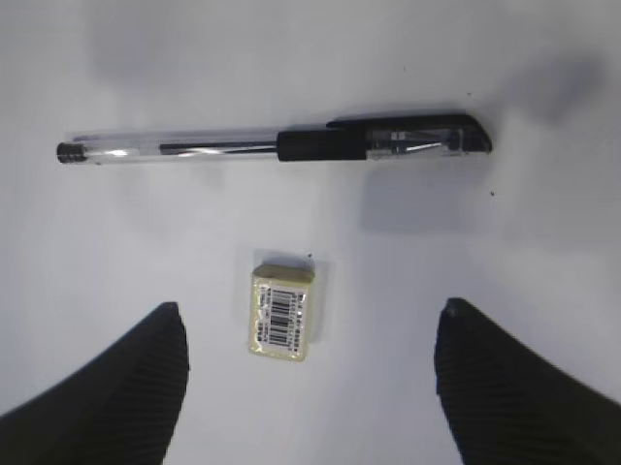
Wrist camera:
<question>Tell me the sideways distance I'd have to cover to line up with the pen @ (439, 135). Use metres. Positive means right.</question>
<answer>+0.042</answer>
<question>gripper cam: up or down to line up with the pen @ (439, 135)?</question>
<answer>up</answer>
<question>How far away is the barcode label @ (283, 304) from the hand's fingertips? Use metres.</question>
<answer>0.051</answer>
